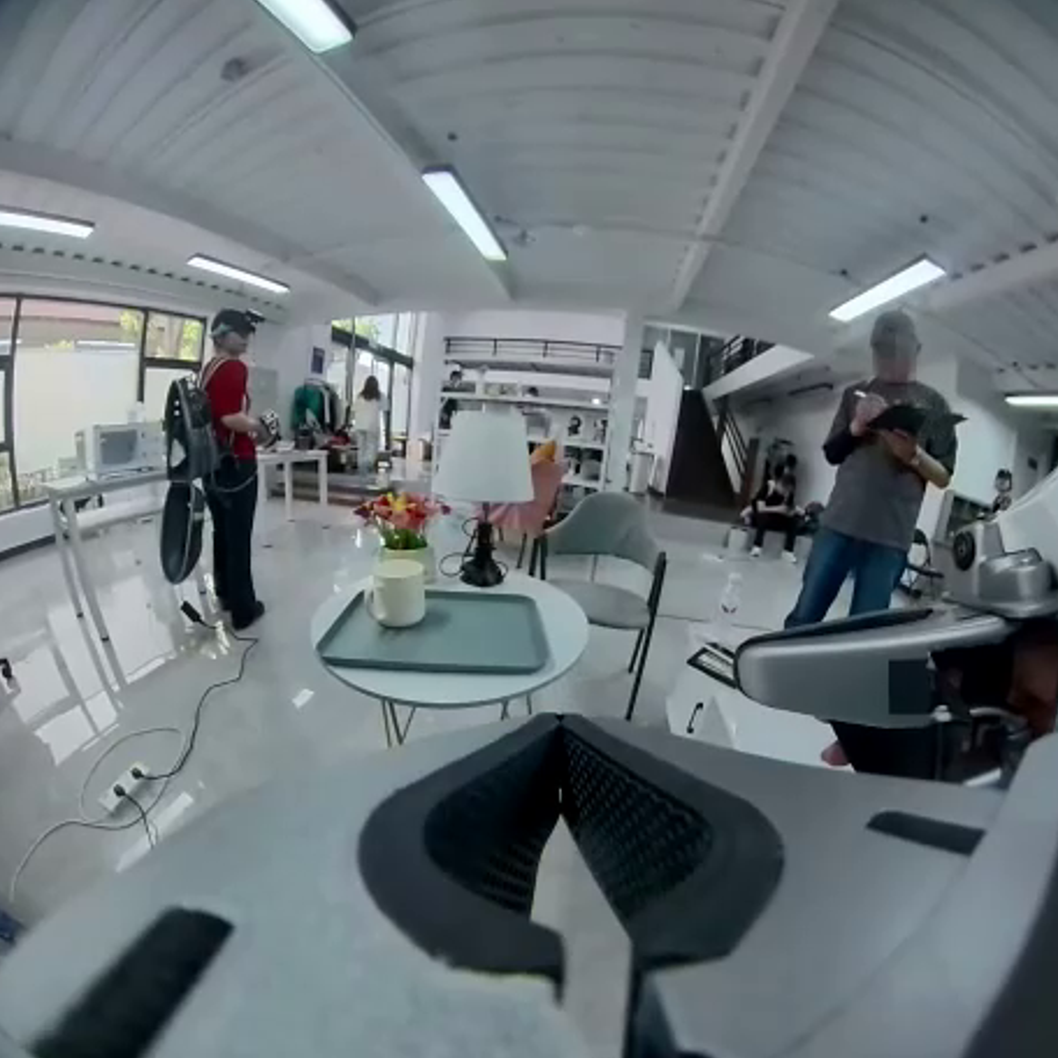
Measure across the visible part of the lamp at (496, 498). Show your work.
Real size ≈ 17.4 cm
Endpoints: (441, 498), (532, 498)
Apparent size = 532 - 441 = 91 px
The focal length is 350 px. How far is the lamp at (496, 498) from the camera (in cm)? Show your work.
Distance from the camera = focal length × real size / apparent size = 350 × 17.4 / 91 = 66.9 cm
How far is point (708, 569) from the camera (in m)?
3.251
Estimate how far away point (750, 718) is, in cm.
71.9
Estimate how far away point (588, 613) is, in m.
1.153
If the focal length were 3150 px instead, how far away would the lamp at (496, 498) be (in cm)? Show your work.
Distance from the camera = focal length × real size / apparent size = 3150 × 17.4 / 91 = 602.3 cm
